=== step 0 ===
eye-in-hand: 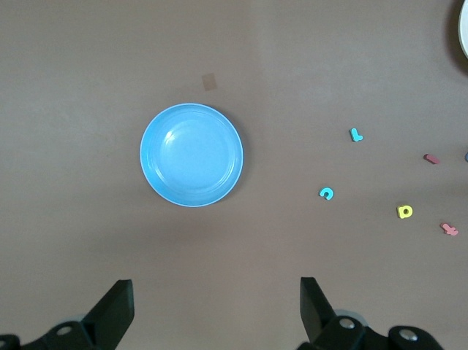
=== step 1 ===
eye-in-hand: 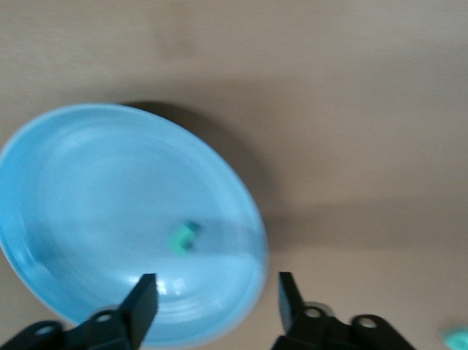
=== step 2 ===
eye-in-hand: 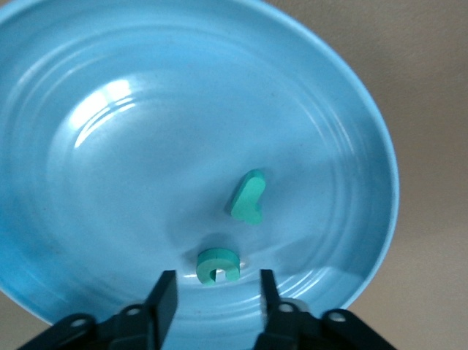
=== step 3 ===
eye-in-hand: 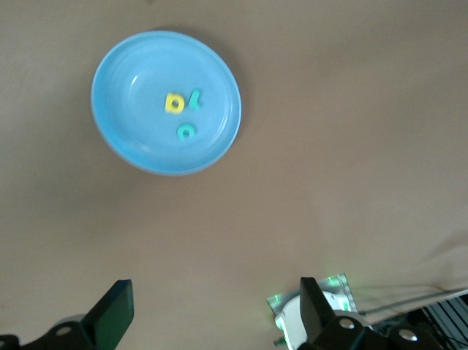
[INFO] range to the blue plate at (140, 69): 15 inches
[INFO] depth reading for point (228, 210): 20 inches
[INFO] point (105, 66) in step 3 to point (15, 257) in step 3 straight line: 17 inches
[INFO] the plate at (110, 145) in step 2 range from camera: 5 inches
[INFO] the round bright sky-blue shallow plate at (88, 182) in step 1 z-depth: 8 inches
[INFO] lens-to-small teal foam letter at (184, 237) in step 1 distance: 8 inches
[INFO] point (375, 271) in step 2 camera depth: 5 inches
